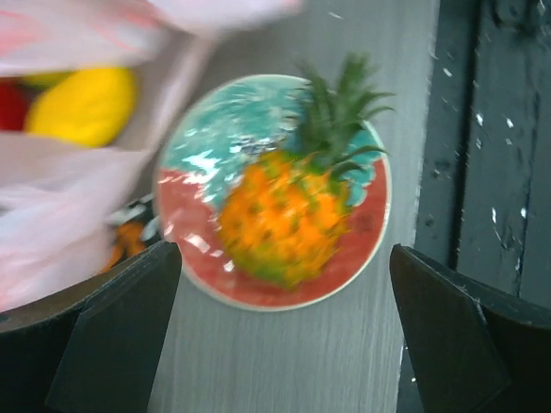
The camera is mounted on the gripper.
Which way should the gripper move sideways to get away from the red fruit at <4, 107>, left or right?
Right

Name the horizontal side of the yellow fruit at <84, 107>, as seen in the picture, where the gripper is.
Right

